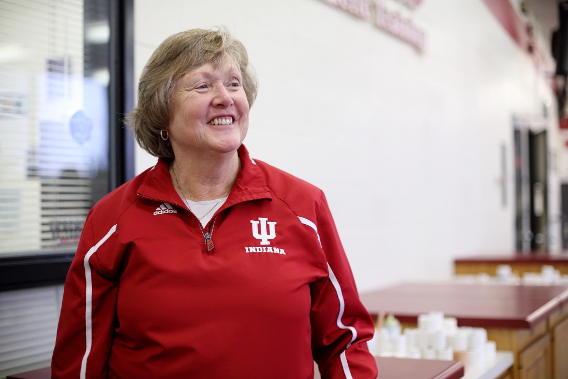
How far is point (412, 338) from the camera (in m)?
2.33
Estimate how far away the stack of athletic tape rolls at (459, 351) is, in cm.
223.6
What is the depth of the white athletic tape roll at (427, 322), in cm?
243.0
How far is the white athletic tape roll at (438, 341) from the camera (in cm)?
219.3
